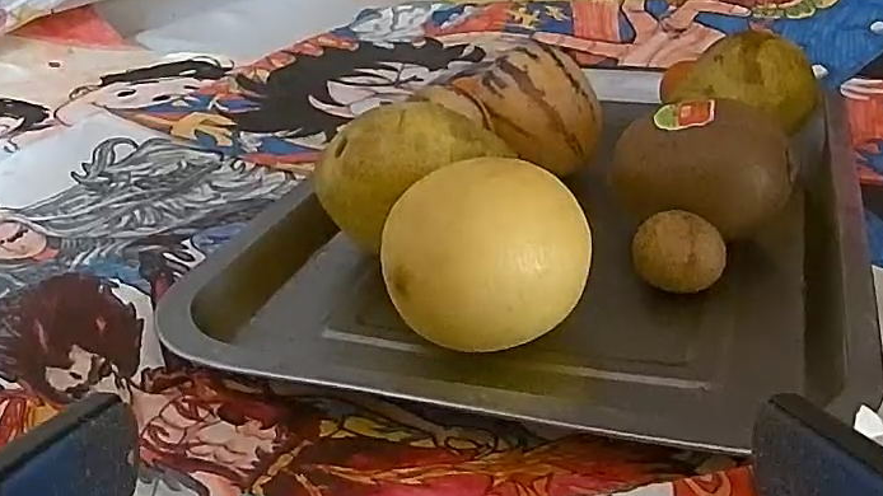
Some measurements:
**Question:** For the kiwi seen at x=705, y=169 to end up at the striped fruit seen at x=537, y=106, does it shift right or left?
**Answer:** Left

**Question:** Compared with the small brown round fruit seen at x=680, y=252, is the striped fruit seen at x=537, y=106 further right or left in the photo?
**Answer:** Left

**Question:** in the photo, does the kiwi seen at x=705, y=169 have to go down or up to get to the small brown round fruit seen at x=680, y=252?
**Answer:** Down

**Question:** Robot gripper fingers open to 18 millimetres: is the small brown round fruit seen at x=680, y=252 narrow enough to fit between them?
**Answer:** No

